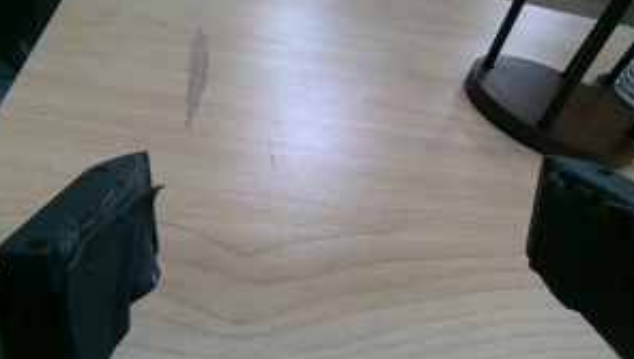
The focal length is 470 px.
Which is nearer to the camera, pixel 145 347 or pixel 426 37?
pixel 145 347

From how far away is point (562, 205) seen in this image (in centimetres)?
9.2

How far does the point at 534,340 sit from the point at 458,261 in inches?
1.40

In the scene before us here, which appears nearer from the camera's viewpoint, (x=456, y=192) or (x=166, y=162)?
(x=166, y=162)

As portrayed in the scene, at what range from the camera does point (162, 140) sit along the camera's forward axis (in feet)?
0.60

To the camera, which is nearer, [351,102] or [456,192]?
[456,192]

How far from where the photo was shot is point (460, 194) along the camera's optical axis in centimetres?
21.0

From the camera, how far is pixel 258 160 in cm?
19.0

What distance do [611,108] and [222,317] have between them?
0.950 feet

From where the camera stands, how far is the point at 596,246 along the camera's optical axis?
0.08 metres

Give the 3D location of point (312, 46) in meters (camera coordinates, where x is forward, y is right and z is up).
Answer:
(0.284, -0.003, 0.081)

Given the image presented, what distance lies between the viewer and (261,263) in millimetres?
151

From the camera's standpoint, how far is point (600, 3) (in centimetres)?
169.1

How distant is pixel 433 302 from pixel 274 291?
0.06 meters

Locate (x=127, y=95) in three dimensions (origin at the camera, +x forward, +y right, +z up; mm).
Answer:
(198, -82, 36)

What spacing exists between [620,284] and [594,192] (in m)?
0.02

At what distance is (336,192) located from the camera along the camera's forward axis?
18.8cm
